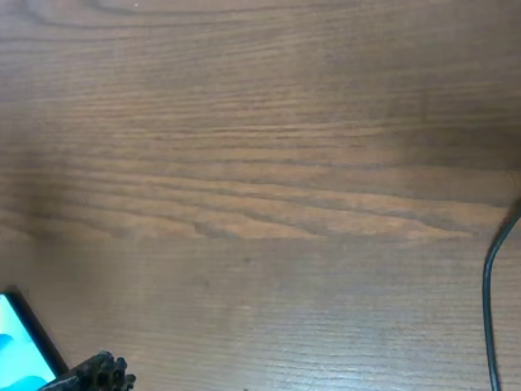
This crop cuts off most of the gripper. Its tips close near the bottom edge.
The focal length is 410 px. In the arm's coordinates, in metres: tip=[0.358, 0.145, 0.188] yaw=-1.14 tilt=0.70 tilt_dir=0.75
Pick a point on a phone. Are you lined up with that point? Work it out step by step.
Phone: pixel (6, 354)
Going straight down, the gripper lands at: (386, 342)
Gap right in the picture ≈ -0.321 m
Gap up in the picture ≈ -0.018 m
Picture right, in the arm's axes = (cos(yaw), sin(yaw)) = (cos(-1.14), sin(-1.14)) = (0.418, -0.909)
Picture up, in the arm's axes = (-sin(yaw), cos(yaw)) = (0.909, 0.418)
Move = gap right × picture right + gap up × picture up = -0.321 × (0.418, -0.909) + (-0.018) × (0.909, 0.418) = (-0.151, 0.284) m
Target = tip + move = (0.358, 0.145) + (-0.151, 0.284) = (0.207, 0.429) m
Length of the move = √((-0.151)² + 0.284²) = 0.322 m
Lined up (within 0.02 m)? 0.322 ≥ 0.02, so no
